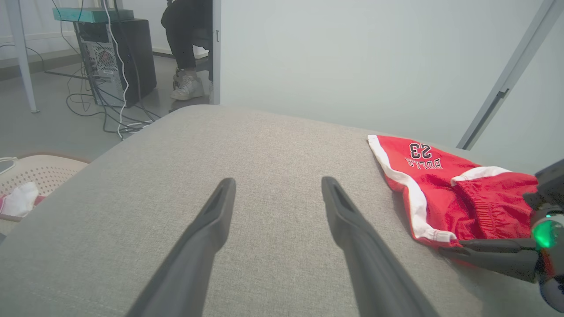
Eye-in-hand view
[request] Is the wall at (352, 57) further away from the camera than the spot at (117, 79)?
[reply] No
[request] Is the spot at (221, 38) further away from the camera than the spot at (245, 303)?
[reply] Yes
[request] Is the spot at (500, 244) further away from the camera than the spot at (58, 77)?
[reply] No
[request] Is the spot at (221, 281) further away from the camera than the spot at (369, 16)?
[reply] No
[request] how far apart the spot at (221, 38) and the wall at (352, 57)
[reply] 471 millimeters
